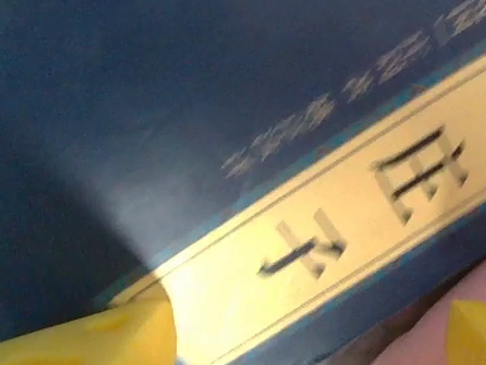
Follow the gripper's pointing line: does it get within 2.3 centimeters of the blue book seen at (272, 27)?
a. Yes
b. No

b

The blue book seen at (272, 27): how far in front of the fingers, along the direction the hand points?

14 millimeters

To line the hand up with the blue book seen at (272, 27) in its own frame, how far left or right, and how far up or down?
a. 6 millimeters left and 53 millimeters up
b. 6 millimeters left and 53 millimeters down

a

